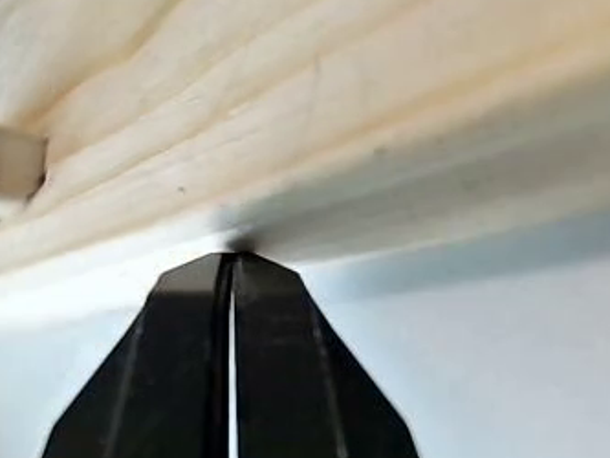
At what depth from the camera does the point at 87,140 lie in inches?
4.41

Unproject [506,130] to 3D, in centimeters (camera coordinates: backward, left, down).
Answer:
(-7.0, -2.3, -1.2)

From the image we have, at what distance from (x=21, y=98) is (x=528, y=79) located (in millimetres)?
123

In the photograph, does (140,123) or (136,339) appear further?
(140,123)

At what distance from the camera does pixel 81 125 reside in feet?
0.38

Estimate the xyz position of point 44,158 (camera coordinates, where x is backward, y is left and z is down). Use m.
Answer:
(-0.119, 0.059, -0.016)

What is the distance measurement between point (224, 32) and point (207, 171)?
0.090 ft

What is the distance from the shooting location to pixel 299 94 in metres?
0.08

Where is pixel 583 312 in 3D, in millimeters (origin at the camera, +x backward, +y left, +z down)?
(-77, -35, 11)

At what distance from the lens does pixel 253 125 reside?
8.5 centimetres

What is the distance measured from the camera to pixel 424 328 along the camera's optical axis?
0.09m

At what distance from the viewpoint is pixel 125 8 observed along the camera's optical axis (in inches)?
4.82

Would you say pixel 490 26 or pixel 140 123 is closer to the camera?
pixel 490 26

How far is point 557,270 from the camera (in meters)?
0.08

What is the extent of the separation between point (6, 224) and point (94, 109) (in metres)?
0.04

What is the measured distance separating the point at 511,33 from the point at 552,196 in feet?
0.07

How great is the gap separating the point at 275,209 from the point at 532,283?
3.6 cm

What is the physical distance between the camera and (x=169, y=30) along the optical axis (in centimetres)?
10.8

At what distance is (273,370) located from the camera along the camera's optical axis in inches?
2.58

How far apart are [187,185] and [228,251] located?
13mm
